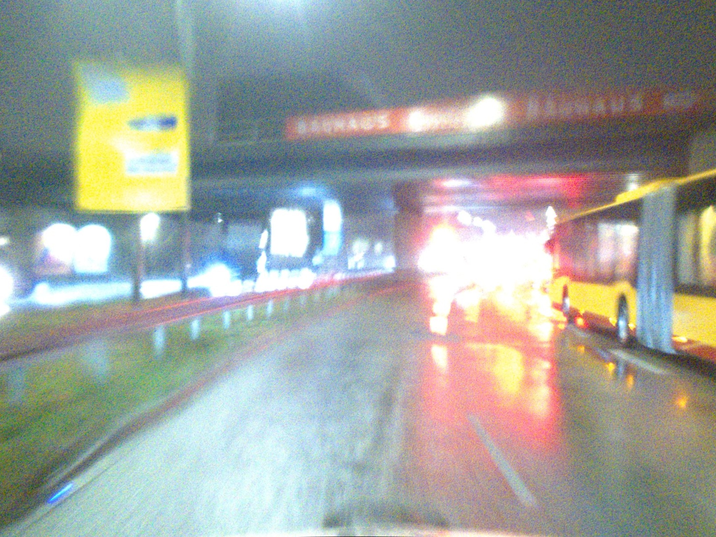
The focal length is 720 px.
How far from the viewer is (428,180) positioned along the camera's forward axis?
33183mm

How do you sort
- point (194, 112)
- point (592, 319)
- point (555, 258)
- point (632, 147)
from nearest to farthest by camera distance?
point (194, 112) < point (592, 319) < point (555, 258) < point (632, 147)

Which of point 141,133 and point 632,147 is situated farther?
point 632,147

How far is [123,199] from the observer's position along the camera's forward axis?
15.4m

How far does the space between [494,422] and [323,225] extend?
22503mm

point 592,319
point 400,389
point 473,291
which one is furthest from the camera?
point 473,291

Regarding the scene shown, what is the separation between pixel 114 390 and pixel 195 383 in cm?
111

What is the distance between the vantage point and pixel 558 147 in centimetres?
3105

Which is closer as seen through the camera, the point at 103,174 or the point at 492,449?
the point at 492,449

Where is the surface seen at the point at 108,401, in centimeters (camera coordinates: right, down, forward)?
(-253, 128, 732)

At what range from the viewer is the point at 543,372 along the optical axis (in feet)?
35.8

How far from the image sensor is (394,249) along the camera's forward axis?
5304cm

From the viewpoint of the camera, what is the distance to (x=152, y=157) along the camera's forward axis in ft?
50.3

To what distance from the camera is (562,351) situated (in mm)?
13473

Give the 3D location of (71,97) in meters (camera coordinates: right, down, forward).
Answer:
(-6.10, -3.48, 15.35)

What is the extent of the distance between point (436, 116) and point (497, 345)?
18.3 meters

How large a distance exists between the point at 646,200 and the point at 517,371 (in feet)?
13.2

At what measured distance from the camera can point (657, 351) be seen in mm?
12546

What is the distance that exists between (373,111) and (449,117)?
3.48 meters

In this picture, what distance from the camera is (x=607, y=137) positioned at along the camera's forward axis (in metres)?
30.3

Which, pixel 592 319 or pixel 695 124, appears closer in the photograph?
pixel 592 319

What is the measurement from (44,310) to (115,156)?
4.60 meters

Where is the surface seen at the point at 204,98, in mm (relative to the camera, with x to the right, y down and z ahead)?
(-3255, -3440, 15280)
